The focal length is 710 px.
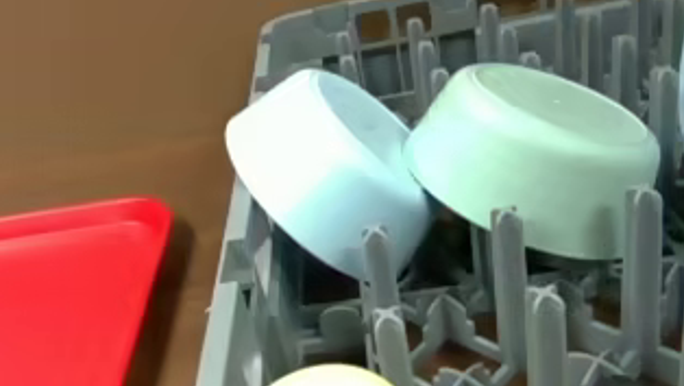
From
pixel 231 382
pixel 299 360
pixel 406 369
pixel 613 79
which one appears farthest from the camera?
pixel 613 79

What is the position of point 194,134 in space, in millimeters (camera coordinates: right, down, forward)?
(-136, -54, 637)

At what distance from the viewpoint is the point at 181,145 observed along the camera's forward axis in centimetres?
62.7

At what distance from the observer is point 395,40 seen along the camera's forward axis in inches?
22.60

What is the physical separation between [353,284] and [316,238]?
9.1 cm

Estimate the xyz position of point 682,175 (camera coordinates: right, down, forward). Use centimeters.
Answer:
(17.9, -1.0, 40.0)

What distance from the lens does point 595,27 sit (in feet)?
1.809

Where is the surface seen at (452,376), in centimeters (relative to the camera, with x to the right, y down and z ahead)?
(4.4, 7.4, 30.2)

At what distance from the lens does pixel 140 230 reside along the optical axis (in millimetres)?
504

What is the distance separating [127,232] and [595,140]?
1.083ft

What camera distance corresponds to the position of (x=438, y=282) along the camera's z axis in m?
0.384

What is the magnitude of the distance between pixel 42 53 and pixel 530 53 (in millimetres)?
409

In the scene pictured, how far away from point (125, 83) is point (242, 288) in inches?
15.28

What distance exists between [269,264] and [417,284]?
9.7 centimetres

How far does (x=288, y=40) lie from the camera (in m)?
0.555

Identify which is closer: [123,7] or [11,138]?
[123,7]

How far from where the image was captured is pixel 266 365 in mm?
283

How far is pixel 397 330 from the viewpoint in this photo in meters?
0.252

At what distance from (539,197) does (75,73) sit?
0.449 m

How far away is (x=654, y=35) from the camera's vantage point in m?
0.548

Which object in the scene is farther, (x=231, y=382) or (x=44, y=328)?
(x=44, y=328)

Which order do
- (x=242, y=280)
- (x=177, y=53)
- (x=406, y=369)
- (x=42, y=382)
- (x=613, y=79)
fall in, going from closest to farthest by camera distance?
(x=406, y=369) → (x=242, y=280) → (x=42, y=382) → (x=613, y=79) → (x=177, y=53)

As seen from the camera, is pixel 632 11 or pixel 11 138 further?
pixel 11 138
